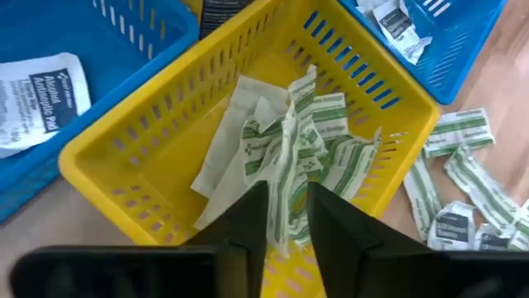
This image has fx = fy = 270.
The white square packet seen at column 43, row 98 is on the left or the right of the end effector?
left
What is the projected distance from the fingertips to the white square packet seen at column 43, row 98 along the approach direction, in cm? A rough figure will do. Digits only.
4
